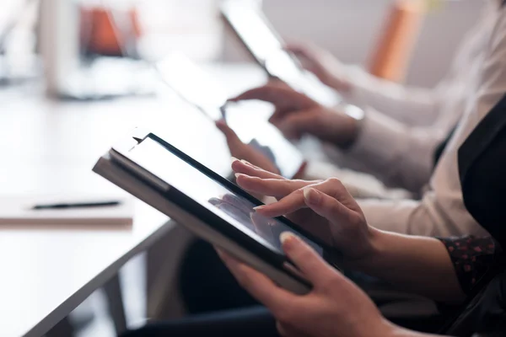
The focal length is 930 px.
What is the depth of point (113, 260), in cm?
103.7
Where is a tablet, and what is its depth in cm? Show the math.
Position in the image: (213, 207)
Edges: (122, 141), (309, 285)
Size in the image = √((309 - 122)² + (285 - 141)²) = 236 px
Actual size ≈ 23.0 cm
Depth = focal length × actual size / size in the image = 930 × 23.0 / 236 = 90.6 cm
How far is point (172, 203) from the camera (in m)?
0.893
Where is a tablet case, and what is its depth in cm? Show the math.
Position in the image: (191, 222)
Edges: (96, 163), (307, 291)
Size in the image = √((307 - 96)² + (291 - 163)²) = 247 px
Actual size ≈ 23.6 cm
Depth = focal length × actual size / size in the image = 930 × 23.6 / 247 = 88.9 cm
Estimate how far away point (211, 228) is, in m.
0.891
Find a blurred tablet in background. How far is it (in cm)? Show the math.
Position in the image: (230, 112)
Edges: (163, 60), (303, 166)
Size in the image = √((303 - 163)² + (166 - 60)²) = 176 px
Actual size ≈ 25.3 cm
Depth = focal length × actual size / size in the image = 930 × 25.3 / 176 = 133.7 cm
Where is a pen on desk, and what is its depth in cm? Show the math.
Position in the image: (76, 205)
Edges: (32, 207), (120, 203)
Size in the image = √((120 - 32)² + (207 - 203)²) = 88 px
Actual size ≈ 11.3 cm
Depth = focal length × actual size / size in the image = 930 × 11.3 / 88 = 119.4 cm
